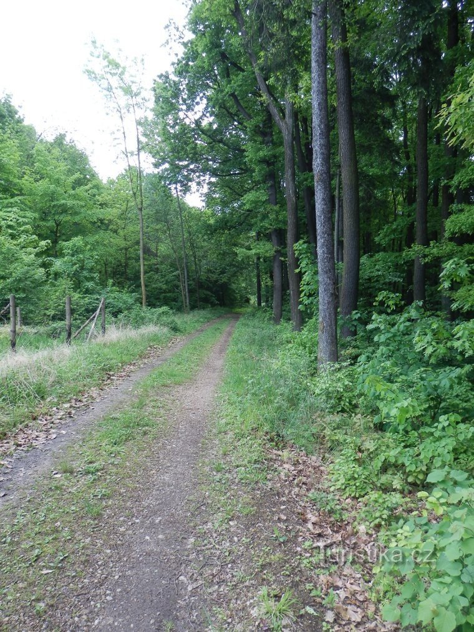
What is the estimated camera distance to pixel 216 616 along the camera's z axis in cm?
238

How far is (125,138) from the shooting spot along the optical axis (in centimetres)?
1786

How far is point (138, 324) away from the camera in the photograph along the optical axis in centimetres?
1508

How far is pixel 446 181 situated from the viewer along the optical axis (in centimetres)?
963

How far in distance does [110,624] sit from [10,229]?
1627 centimetres

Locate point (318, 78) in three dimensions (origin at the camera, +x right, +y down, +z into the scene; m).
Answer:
(1.65, -4.80, 6.36)

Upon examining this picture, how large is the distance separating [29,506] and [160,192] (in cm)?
2110

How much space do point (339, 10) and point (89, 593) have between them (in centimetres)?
1044

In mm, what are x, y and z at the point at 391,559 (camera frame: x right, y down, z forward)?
(1206, 1892, 2443)

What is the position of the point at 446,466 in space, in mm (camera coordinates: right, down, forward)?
(2074, 1490, 3113)

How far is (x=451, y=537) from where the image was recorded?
1929mm

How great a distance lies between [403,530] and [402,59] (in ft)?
29.3

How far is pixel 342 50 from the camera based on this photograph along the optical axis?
283 inches

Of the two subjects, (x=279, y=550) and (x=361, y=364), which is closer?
(x=279, y=550)

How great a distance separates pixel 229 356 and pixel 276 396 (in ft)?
16.6

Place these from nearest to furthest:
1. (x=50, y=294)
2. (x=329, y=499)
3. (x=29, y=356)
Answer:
(x=329, y=499)
(x=29, y=356)
(x=50, y=294)

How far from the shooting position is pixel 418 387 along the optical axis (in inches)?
161

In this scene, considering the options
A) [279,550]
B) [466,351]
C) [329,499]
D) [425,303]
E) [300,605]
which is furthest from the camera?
[425,303]

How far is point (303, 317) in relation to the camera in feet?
40.1

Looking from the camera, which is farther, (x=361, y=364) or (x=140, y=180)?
(x=140, y=180)

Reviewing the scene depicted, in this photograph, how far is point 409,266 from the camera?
44.3 ft

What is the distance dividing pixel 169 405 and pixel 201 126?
13899 mm

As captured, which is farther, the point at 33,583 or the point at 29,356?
the point at 29,356
